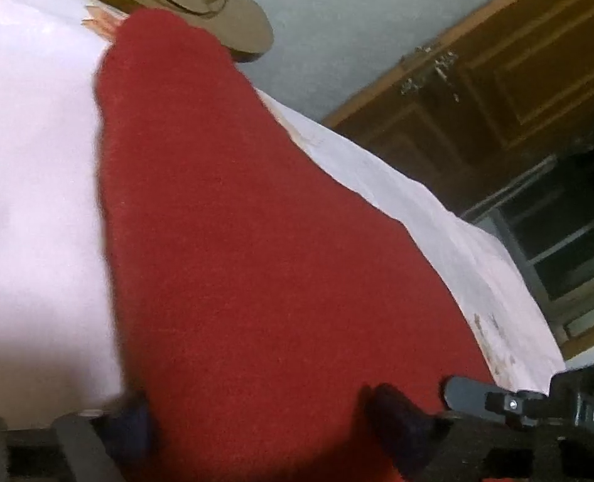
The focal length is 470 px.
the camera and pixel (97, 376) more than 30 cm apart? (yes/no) no
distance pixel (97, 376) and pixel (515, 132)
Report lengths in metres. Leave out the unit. 1.831
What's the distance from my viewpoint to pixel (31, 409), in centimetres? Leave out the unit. 10.7
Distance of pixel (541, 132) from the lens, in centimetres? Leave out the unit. 170.7
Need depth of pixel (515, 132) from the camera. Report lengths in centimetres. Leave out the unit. 165.1
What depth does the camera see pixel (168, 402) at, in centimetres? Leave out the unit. 12.1
